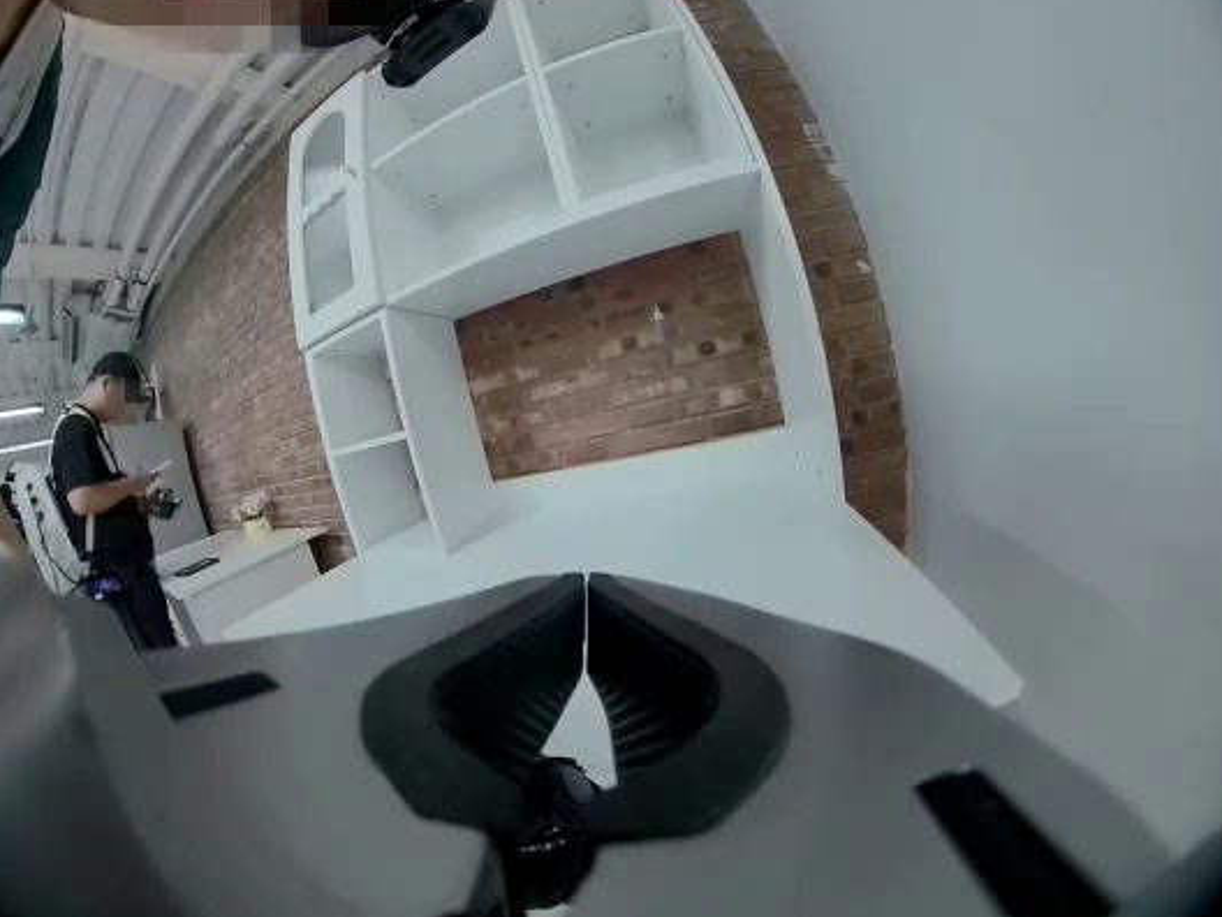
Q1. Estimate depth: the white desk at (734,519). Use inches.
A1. 19.8 inches

